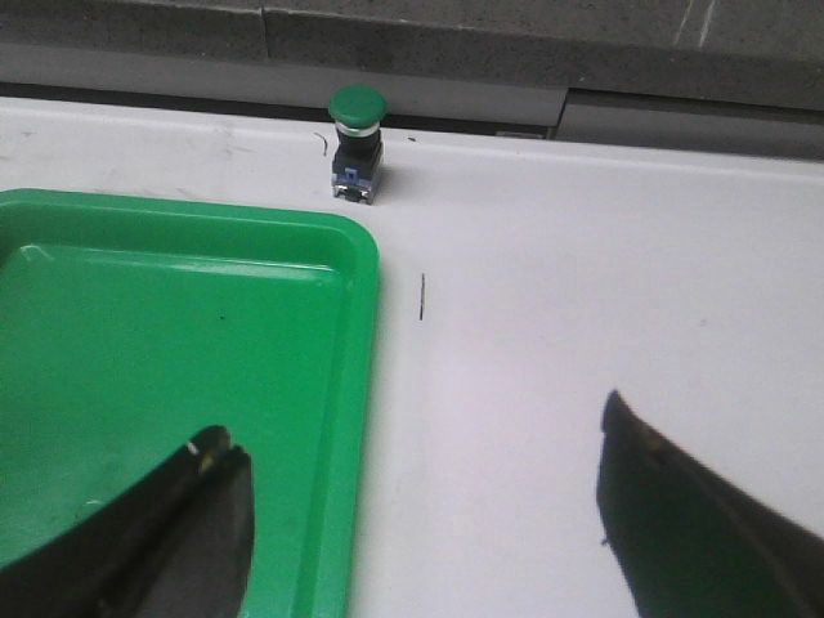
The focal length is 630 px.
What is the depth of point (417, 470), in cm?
34.7
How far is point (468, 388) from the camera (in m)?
0.379
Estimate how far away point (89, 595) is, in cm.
6.5
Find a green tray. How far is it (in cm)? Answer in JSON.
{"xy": [159, 318], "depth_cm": 39.1}
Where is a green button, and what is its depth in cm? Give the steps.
Pixel: (355, 106)
Edge pixels: (328, 106), (385, 106)
Apparent size = 385 - 328 = 57 px
True size ~ 3.7 cm
Distance = focal length * true size / apparent size = 630 * 3.7 / 57 = 40.9 cm
